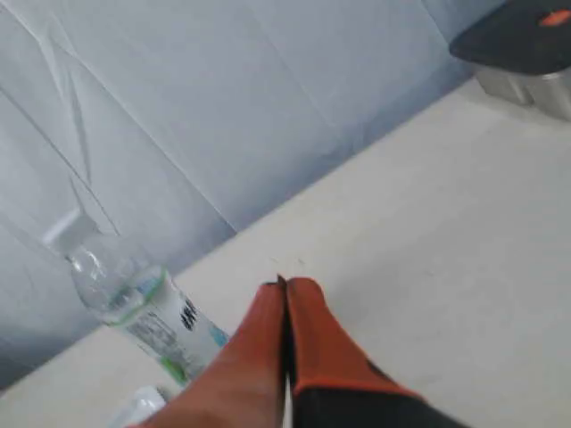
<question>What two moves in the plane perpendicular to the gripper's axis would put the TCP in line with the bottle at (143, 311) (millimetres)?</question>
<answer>left 120mm, down 151mm</answer>
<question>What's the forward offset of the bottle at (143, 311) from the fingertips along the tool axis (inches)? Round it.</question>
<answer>9in</answer>
